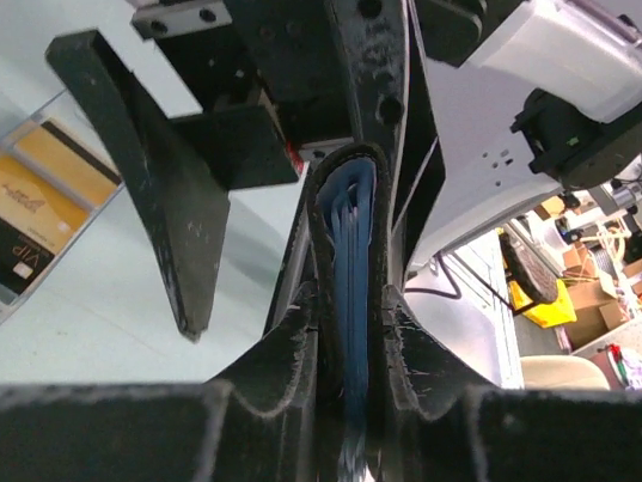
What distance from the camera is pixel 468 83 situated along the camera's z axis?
30.39 inches

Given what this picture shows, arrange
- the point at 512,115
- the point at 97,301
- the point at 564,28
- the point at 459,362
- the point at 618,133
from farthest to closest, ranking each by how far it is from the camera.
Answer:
the point at 512,115
the point at 97,301
the point at 618,133
the point at 564,28
the point at 459,362

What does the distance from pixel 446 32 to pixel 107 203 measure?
1.233ft

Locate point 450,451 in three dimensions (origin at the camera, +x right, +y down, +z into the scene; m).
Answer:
(0.008, 0.013, 0.032)

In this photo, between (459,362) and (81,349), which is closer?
(459,362)

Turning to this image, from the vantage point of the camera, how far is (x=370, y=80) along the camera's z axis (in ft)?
0.55

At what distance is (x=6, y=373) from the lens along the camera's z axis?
15.62 inches

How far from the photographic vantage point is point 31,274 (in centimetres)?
39.6

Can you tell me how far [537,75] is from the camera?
331 mm

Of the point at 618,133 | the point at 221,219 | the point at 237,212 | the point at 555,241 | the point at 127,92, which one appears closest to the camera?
the point at 127,92

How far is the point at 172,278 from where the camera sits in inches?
8.10

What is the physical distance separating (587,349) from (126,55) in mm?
3761

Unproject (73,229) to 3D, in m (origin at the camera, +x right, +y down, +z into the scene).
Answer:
(-0.221, -0.011, 0.479)

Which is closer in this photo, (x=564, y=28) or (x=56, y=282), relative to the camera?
(x=564, y=28)

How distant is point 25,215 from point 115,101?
31.5cm

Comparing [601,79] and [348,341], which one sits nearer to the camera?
[348,341]

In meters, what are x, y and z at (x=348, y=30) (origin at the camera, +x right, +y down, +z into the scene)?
(0.009, -0.066, 0.159)

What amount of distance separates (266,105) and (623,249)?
15.129 feet

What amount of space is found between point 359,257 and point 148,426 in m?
0.08

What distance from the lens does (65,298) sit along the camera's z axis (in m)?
0.46

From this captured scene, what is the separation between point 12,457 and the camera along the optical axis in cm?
3.3

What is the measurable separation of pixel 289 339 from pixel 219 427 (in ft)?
0.22

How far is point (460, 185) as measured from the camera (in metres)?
0.52
